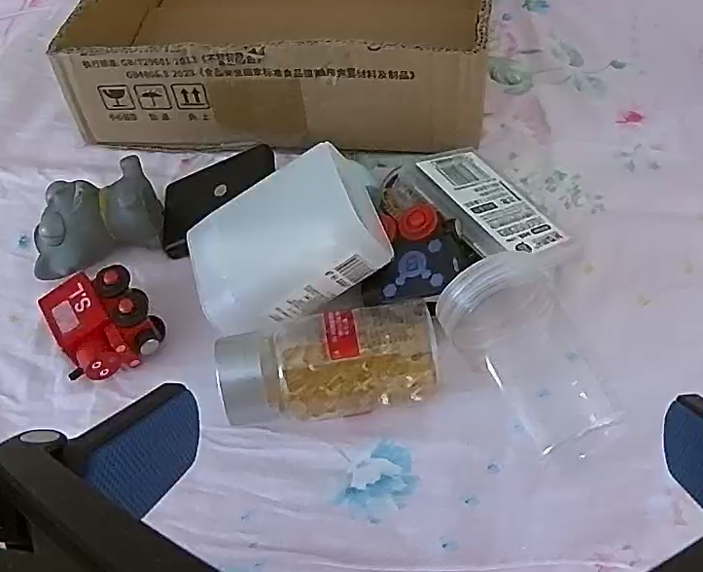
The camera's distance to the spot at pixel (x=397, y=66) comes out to 36 centimetres.
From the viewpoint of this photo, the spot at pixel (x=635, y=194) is 38 centimetres away.
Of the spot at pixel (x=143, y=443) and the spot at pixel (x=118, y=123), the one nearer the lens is the spot at pixel (x=143, y=443).
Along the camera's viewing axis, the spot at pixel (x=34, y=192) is 42 centimetres out.
